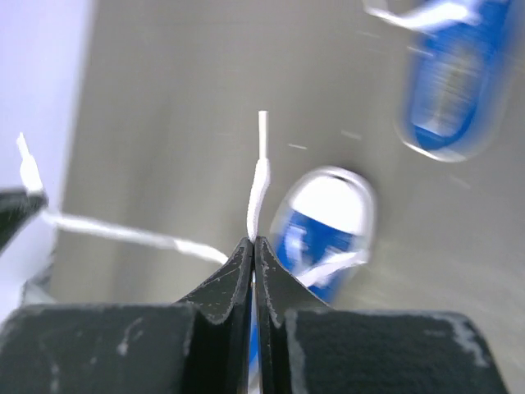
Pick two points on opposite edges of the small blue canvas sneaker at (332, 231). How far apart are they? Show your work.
Real span ≈ 11.6 cm
Edge pixels: (288, 193), (366, 260)
Span in the image = √((366 - 288)² + (260 - 193)²) = 103 px
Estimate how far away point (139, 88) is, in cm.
51.4
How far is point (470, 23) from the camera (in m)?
0.244
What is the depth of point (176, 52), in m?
0.475
